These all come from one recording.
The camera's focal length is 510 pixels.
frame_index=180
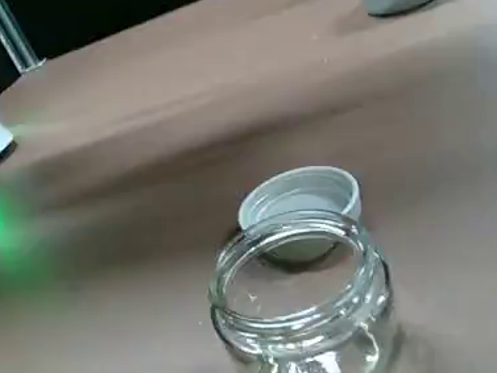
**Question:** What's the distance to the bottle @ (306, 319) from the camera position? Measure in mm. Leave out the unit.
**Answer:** 234

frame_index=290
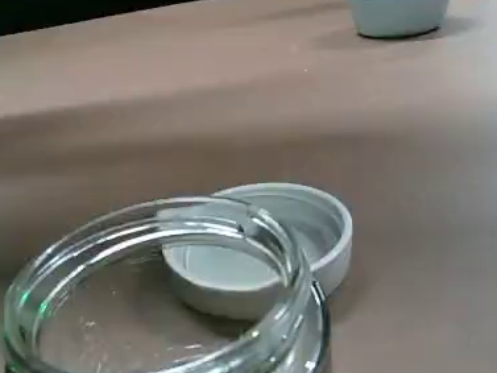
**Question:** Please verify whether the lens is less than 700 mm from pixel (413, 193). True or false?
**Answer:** True

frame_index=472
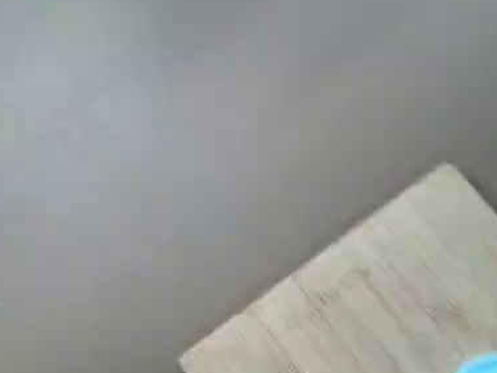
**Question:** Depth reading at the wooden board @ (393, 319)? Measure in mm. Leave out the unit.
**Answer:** 345

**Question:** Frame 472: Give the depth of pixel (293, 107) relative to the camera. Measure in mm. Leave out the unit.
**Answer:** 391

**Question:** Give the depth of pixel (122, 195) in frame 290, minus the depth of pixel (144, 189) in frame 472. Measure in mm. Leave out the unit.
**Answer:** -86

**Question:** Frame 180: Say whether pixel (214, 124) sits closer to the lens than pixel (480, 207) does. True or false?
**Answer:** False

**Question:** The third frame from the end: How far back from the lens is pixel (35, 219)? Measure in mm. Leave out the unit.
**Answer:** 528

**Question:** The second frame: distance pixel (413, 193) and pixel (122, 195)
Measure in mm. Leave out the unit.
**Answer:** 176

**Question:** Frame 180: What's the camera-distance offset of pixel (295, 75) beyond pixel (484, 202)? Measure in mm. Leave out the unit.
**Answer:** 296

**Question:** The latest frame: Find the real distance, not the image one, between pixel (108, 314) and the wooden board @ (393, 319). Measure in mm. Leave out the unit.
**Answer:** 220

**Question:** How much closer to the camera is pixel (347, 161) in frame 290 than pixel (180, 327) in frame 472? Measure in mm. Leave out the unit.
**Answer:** 67

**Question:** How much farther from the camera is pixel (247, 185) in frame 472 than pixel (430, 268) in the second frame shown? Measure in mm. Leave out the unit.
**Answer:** 172

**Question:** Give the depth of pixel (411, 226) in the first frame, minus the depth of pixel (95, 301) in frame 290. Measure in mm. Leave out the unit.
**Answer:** 136

